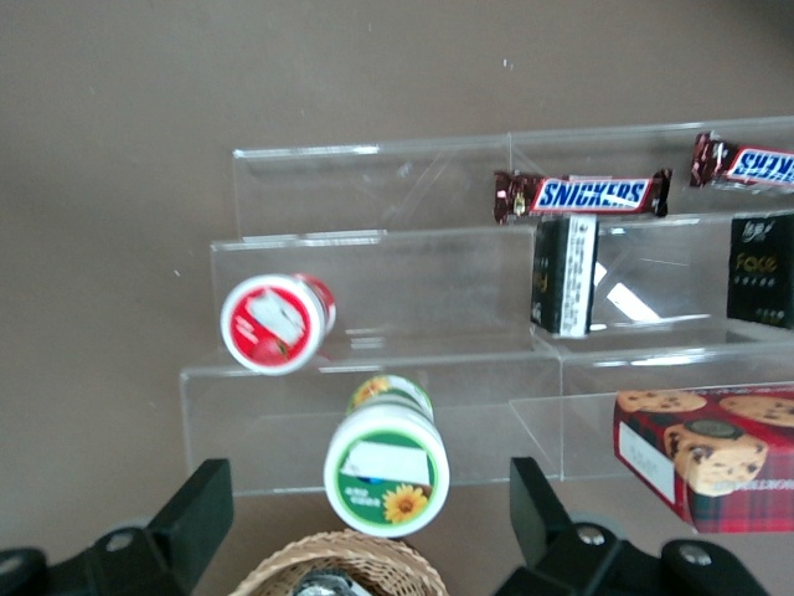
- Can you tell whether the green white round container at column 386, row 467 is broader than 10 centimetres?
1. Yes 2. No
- 2.
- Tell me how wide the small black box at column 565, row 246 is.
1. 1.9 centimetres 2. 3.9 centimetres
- 2.
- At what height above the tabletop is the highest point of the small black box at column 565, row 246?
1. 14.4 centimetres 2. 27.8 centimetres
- 1.
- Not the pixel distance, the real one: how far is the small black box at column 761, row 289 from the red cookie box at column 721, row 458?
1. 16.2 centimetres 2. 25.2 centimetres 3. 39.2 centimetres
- 1.
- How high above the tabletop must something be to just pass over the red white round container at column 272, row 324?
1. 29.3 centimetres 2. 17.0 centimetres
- 2.
